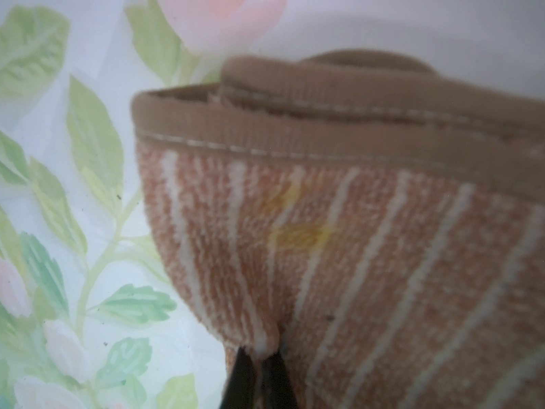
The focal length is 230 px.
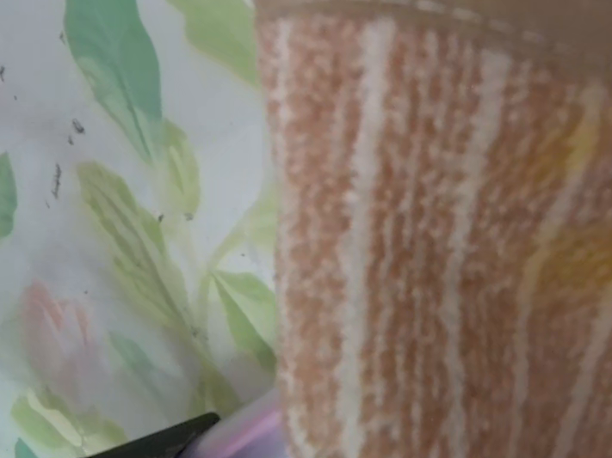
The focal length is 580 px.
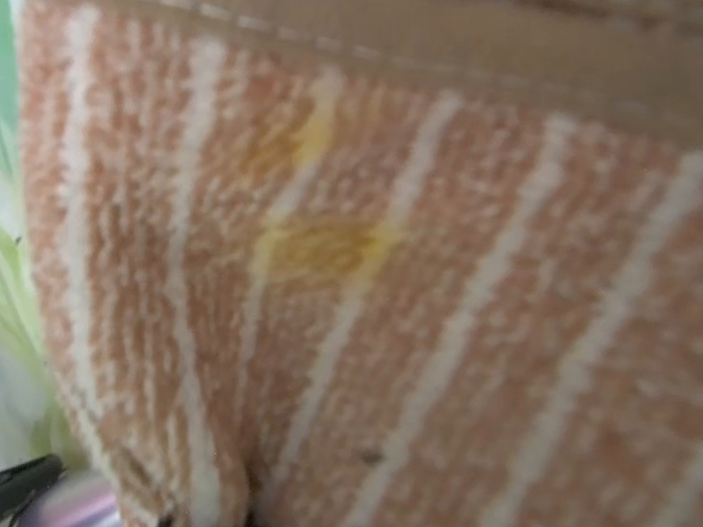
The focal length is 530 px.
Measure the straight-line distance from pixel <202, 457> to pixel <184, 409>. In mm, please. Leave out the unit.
7
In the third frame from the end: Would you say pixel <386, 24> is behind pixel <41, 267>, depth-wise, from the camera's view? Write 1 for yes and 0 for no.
0
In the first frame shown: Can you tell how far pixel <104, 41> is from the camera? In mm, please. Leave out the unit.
81
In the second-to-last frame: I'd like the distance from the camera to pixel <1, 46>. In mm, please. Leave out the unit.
205
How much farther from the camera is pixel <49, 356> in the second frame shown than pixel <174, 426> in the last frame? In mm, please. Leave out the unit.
164
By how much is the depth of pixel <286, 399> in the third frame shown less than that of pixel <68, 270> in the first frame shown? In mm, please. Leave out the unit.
30
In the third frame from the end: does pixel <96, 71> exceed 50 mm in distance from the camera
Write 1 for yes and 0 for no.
1
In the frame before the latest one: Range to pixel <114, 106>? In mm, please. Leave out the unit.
183
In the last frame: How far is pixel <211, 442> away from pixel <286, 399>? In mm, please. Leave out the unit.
13
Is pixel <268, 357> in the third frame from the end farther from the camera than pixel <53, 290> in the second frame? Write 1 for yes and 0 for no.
0
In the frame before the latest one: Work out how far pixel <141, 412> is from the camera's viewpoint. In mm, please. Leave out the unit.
217
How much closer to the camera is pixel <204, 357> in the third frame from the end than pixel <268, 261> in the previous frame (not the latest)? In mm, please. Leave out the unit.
46
